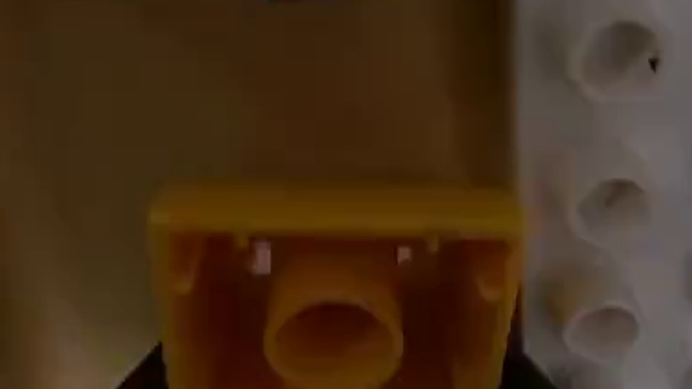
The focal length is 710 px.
Input: How far does the yellow block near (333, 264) sit from the gripper fingertips? A rough figure will do. Spell it out.
Output: three centimetres
